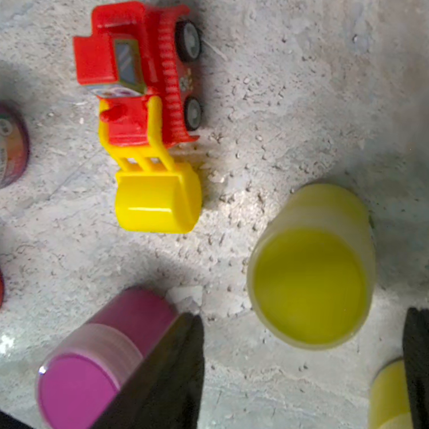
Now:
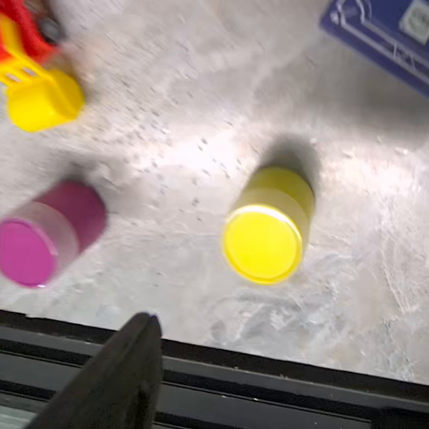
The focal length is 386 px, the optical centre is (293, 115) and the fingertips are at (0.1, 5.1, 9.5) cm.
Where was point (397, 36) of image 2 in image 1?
out of view
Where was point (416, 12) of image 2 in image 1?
out of view
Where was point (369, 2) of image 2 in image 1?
out of view
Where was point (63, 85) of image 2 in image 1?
[189, 185]
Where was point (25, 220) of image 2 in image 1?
[95, 358]
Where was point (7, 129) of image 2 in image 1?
[91, 205]
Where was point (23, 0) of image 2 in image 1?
[179, 78]
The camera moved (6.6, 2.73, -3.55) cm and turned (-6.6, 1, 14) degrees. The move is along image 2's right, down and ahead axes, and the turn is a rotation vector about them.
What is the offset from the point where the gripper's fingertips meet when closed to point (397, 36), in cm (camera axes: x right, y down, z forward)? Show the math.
In image 1: out of view, so can't triangulate
Depth by eye ≈ 13.5 cm
Right of the camera ≈ 3.6 cm
Down from the camera ≈ -2.6 cm
From the fingertips = (right, down, depth) − fingertips = (3.6, -2.6, 13.5) − (0.1, 5.1, 9.5) = (3.5, -7.7, 4.0) cm
Is that point where the fingertips would close? no
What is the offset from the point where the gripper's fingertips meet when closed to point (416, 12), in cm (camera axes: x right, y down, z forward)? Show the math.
In image 1: out of view, so can't triangulate
Depth by eye ≈ 13.2 cm
Right of the camera ≈ 4.2 cm
Down from the camera ≈ -3.3 cm
From the fingertips = (right, down, depth) − fingertips = (4.2, -3.3, 13.2) − (0.1, 5.1, 9.5) = (4.1, -8.4, 3.7) cm
Is that point where the fingertips would close? no
